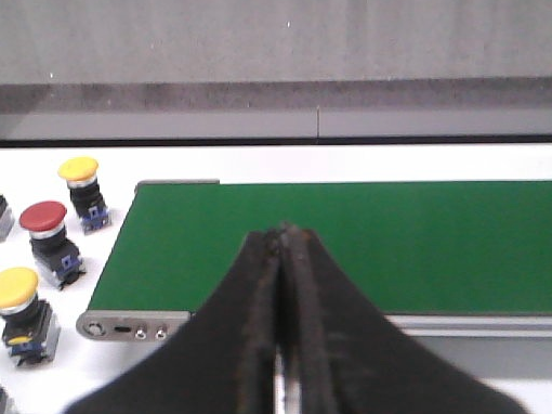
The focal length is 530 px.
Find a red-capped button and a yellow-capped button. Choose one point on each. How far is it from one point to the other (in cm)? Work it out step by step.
Red-capped button: pixel (43, 216), depth: about 45.0 cm
Yellow-capped button: pixel (79, 168), depth: about 51.2 cm
Offset in the image plane: about 3.8 cm
Depth offset = 51.2 - 45.0 = 6.2 cm
Distance = sqrt(offset in the image plane^2 + depth offset^2) = sqrt(3.8^2 + 6.2^2) = 7.3 cm
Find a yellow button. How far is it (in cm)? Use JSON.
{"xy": [10, 289], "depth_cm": 38.3}
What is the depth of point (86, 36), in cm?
75.6
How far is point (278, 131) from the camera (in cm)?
66.5
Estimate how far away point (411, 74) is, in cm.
61.1
